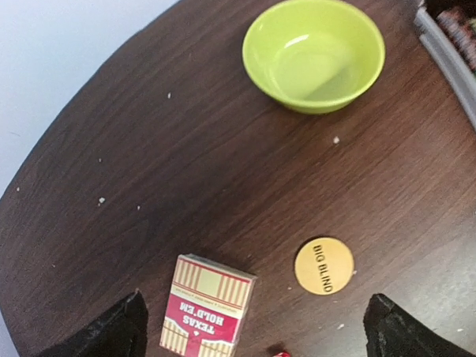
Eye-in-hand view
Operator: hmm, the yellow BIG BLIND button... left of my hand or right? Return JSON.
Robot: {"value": "right"}
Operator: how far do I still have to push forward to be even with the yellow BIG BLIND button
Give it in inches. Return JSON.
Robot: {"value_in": 4}
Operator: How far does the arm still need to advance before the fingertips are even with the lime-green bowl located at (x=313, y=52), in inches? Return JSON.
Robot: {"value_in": 8}
